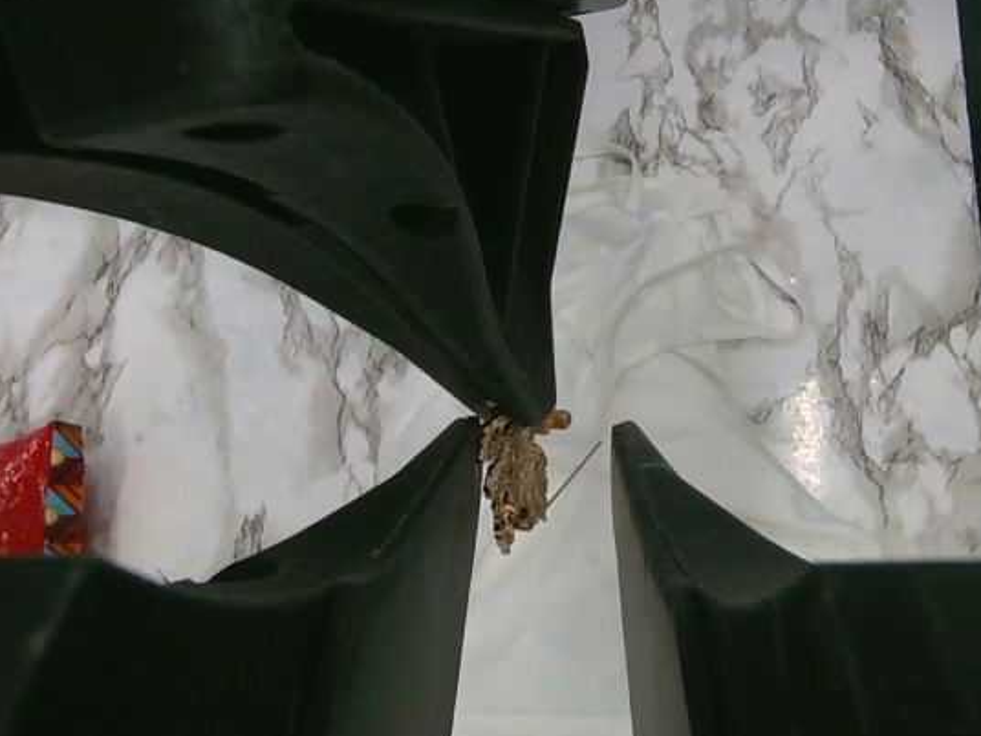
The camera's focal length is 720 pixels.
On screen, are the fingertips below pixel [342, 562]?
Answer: No
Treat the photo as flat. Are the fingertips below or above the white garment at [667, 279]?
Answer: Below
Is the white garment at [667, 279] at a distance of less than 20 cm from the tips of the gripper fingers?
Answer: No
